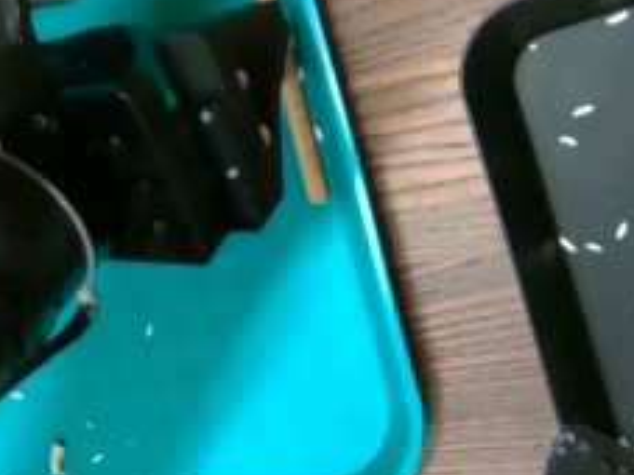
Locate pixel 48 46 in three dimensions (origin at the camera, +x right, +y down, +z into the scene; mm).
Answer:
(-85, -61, 277)

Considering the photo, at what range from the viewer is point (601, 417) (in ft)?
1.12

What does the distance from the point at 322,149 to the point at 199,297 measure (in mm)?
83

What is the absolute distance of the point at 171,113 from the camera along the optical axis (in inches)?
10.42

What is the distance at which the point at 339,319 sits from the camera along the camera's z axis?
36.7cm

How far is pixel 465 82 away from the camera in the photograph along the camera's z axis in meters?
0.33

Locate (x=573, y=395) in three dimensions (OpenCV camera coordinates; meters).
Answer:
(0.082, 0.051, 0.337)

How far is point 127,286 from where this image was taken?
1.301 ft

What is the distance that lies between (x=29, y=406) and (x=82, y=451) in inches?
1.34

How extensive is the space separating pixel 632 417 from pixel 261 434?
0.14m

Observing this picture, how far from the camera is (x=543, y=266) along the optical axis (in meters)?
0.34

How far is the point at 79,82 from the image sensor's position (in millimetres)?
260

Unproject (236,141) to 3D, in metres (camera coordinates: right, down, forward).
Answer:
(-0.025, -0.029, 0.278)

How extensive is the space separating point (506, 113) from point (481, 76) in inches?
0.61

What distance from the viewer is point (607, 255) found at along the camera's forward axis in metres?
0.33

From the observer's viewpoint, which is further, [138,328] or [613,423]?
[138,328]

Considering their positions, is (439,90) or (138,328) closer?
(439,90)

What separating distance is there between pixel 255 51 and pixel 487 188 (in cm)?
10.0

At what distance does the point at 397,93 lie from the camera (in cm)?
34.9

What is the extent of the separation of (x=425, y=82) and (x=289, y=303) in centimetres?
10.1
